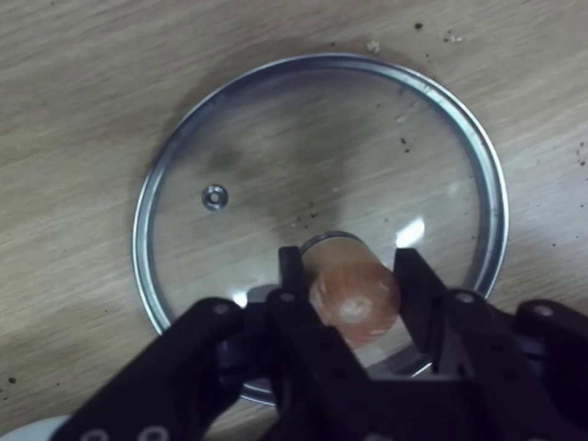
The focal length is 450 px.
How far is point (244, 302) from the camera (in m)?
0.214
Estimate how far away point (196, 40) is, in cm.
17.3
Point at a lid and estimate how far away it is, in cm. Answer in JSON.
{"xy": [332, 144], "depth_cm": 19.2}
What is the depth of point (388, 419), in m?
0.074
